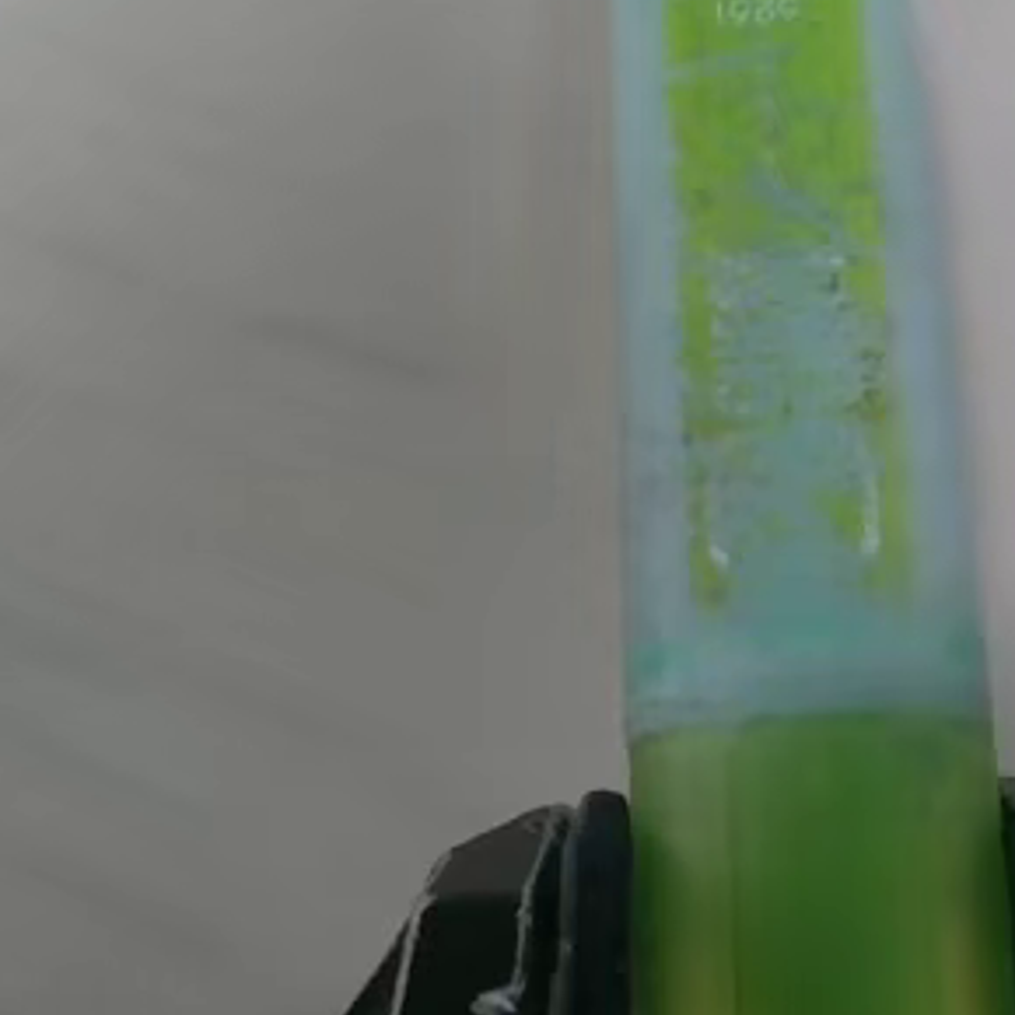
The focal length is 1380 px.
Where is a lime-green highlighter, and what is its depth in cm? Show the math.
Position in the image: (789, 383)
Opposite edges: (627, 581), (970, 556)
Span in the image = √((970 - 627)² + (581 - 556)²) = 344 px
Physical span ≈ 2.3 cm
Distance from the camera = focal length × physical span / span in the image = 1380 × 2.3 / 344 = 9.2 cm
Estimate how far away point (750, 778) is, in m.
0.09
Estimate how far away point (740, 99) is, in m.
0.10
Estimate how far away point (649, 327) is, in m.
0.10
